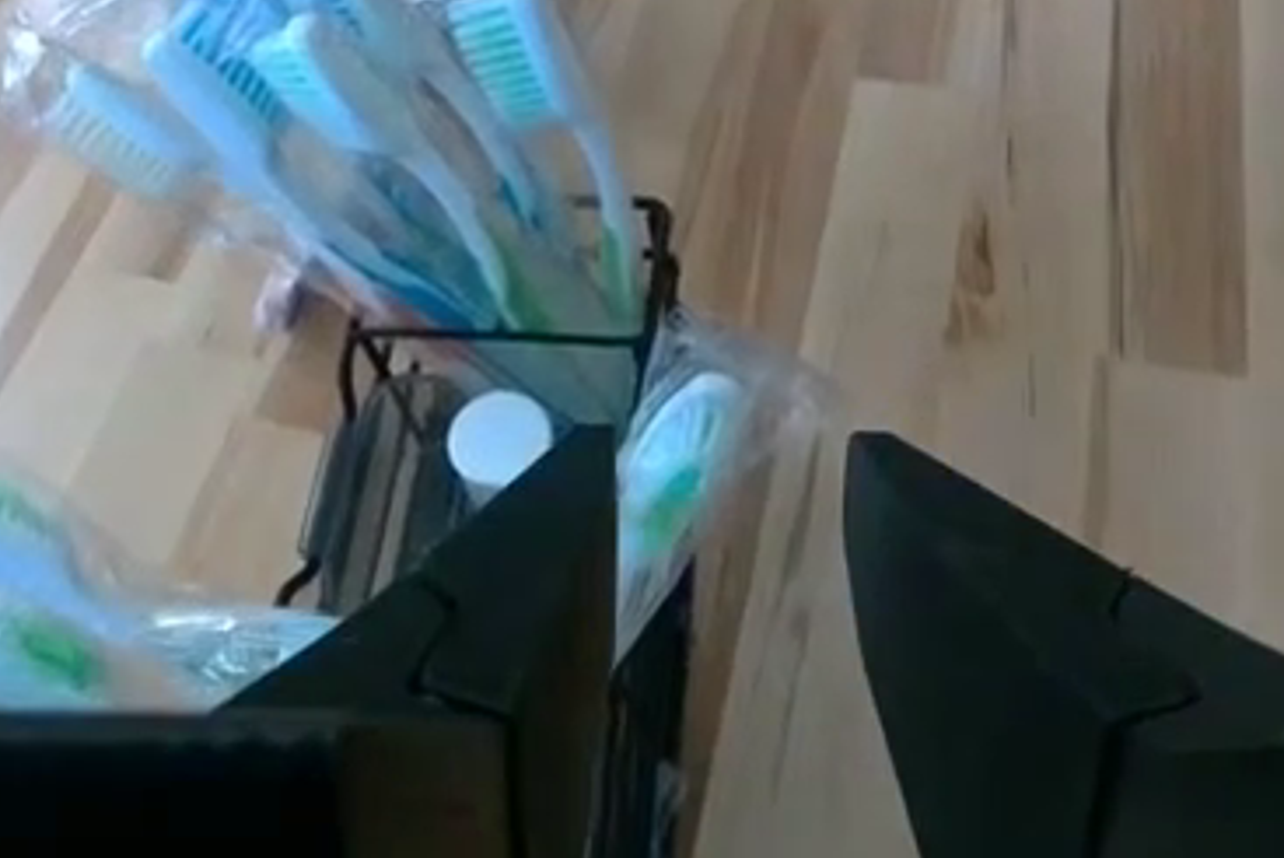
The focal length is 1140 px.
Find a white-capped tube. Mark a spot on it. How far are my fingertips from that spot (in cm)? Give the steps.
Where the fingertips would meet: pixel (728, 499), depth ≈ 11.0 cm
White-capped tube: pixel (502, 443), depth ≈ 24.4 cm
Forward = object depth − fingertip depth = 24.4 − 11.0 = 13.4 cm
Right of the fingertips ≈ -3.6 cm
Down from the fingertips ≈ 1.1 cm
Straight-line distance = √(forward² + right² + down²) = √(13.4² + (-3.6)² + 1.1²) = 13.9 cm
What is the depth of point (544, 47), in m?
0.186
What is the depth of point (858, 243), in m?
0.380
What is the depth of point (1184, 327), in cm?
34.8
